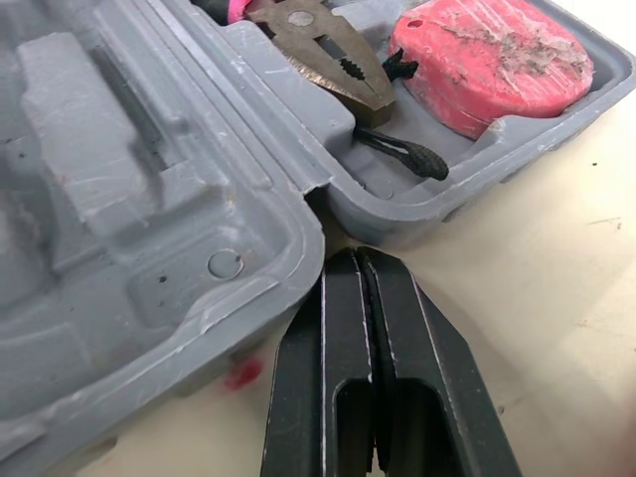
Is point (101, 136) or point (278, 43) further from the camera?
point (278, 43)

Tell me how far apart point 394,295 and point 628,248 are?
81 millimetres

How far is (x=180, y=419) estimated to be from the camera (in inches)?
3.04

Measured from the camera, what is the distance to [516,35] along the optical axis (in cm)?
12.4

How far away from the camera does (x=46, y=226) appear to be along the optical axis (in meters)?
0.086

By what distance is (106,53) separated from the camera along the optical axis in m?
0.111

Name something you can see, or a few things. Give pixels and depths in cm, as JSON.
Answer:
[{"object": "pink tape measure", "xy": [492, 65], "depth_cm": 11.5}]

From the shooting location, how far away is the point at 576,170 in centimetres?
12.0

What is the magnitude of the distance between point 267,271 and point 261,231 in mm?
15

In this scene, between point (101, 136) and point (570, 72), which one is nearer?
point (101, 136)

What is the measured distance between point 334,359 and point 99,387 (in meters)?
0.038

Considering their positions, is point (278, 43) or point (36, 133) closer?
point (36, 133)

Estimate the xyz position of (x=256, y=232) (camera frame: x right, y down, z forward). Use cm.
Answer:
(-1.4, -0.2, 8.9)

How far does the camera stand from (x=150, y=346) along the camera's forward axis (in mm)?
79

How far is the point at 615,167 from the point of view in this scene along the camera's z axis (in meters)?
0.122

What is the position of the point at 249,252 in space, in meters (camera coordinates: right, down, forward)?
(-0.015, 0.003, 0.088)

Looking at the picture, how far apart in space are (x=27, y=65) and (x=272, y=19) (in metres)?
0.068

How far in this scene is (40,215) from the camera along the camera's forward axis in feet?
0.285
